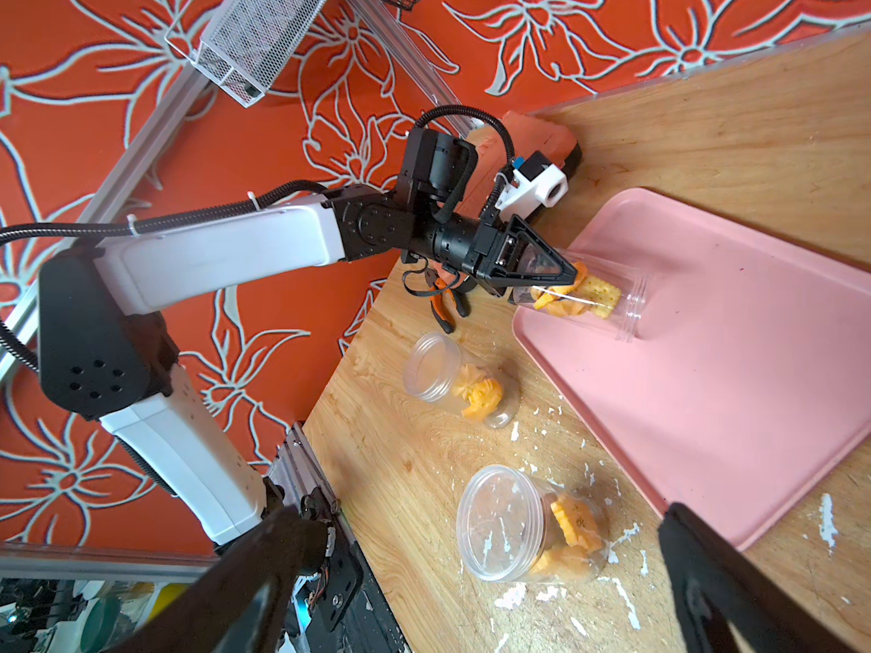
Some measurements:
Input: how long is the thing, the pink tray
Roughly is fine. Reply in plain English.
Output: The object referred to as the pink tray is roughly 31 cm long.
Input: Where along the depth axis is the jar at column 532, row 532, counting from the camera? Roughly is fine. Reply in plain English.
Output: The camera sees the jar at column 532, row 532 at a depth of 23 cm.
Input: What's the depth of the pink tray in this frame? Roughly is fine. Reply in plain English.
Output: Measured from the camera, the pink tray is 29 cm away.
